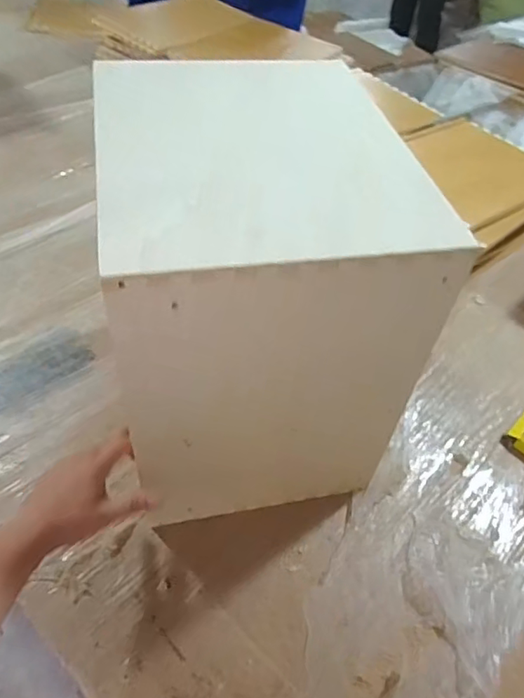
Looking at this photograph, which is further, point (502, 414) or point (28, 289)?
point (28, 289)

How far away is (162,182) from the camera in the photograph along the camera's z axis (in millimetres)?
413

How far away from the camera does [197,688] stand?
0.530 meters

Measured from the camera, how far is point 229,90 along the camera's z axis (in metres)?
0.543

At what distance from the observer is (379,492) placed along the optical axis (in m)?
0.680

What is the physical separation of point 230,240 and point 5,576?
31.9 centimetres

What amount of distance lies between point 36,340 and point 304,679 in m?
0.580

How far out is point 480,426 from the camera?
0.764m

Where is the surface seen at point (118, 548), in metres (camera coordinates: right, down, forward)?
(-0.162, 0.226, 0.609)

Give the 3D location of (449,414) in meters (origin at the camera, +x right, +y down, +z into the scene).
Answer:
(0.273, 0.096, 0.774)

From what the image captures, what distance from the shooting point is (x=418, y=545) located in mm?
638

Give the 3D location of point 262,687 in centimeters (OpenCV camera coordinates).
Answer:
(0.1, 33.7, 53.4)

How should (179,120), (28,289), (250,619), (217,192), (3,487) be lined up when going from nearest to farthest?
(217,192) → (179,120) → (250,619) → (3,487) → (28,289)

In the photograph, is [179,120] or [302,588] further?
[302,588]

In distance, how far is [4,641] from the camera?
1155 millimetres

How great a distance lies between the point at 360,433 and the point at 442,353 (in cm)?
36.4

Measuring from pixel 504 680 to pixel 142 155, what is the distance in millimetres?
615

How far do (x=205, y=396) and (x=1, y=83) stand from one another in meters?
1.340

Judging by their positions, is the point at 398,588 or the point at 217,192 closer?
the point at 217,192

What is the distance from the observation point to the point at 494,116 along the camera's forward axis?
5.327 ft

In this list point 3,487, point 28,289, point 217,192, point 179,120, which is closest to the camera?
point 217,192

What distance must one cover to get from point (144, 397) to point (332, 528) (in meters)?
0.322

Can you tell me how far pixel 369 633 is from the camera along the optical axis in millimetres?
574
